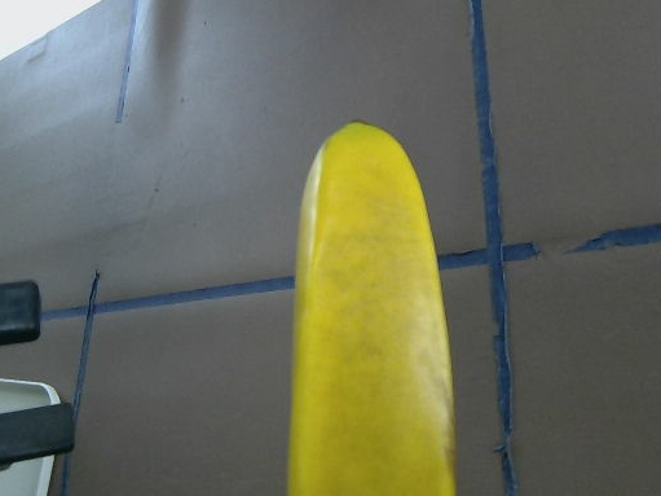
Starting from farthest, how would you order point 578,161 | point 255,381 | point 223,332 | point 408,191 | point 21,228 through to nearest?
1. point 21,228
2. point 223,332
3. point 255,381
4. point 578,161
5. point 408,191

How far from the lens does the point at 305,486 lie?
0.12 m

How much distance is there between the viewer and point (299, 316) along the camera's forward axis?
13.0cm

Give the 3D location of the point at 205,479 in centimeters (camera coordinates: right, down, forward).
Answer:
(-9.3, 17.2, 44.3)

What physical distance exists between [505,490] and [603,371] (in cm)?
8.3

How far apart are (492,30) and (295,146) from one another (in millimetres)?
170

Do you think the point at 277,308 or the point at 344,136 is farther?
the point at 277,308

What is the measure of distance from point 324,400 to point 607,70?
1.051ft

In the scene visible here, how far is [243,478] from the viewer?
42.5 centimetres

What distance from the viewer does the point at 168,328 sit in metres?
0.51

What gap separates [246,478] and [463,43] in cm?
34.1

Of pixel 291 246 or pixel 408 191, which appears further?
pixel 291 246

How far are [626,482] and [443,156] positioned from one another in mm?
216

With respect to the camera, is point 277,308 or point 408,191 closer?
point 408,191

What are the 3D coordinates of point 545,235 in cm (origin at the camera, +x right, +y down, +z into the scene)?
(12.5, -0.8, 35.3)

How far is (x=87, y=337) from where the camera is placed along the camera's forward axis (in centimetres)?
56.8

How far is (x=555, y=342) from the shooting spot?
33.4 centimetres

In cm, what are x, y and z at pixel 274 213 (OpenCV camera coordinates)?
(-4.4, -2.8, 47.5)

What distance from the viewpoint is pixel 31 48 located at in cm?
81.2

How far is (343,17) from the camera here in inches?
19.29

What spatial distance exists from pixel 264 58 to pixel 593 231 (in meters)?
0.32

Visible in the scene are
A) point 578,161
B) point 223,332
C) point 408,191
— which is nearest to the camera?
point 408,191

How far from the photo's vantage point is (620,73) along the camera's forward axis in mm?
353
